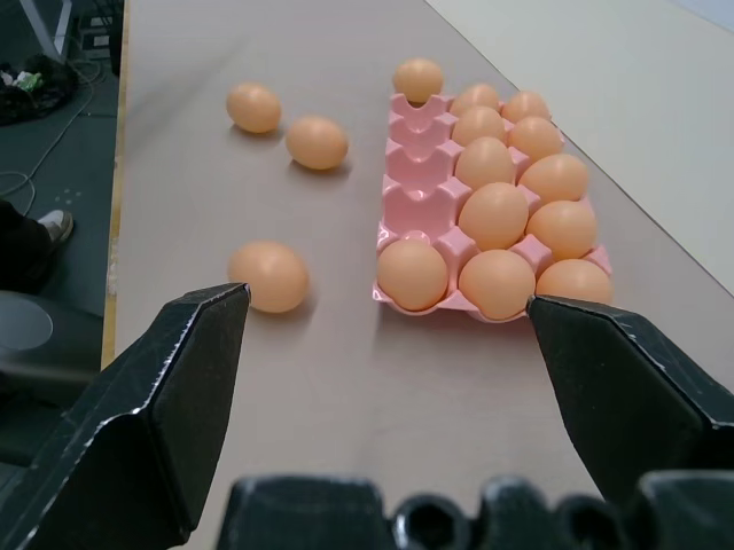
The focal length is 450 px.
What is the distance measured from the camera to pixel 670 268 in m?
0.298

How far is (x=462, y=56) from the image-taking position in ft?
1.683

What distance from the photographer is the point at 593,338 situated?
7.7 cm

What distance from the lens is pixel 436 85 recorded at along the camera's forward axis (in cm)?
42.1

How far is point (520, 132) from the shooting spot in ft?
1.096

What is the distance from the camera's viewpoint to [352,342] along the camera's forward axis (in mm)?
253

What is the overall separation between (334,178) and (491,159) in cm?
12.0

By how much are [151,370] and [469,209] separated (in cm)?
24.3

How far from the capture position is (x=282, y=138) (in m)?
0.386

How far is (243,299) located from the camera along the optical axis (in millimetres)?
95

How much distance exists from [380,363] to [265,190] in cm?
16.7

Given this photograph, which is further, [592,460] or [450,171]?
[450,171]

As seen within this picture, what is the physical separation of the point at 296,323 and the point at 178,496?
0.651 feet

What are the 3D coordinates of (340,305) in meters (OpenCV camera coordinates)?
(-0.013, 0.019, 0.270)

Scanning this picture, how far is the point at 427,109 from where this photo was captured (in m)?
0.390

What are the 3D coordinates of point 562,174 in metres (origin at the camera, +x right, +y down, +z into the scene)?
(0.132, -0.064, 0.297)

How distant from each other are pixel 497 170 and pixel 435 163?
47mm

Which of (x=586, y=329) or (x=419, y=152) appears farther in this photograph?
(x=419, y=152)

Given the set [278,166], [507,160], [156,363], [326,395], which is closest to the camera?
[156,363]

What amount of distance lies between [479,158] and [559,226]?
71 millimetres

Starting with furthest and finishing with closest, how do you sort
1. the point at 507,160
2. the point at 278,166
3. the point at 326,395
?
1. the point at 278,166
2. the point at 507,160
3. the point at 326,395

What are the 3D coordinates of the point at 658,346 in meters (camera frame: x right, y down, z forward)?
(0.044, 0.011, 0.067)
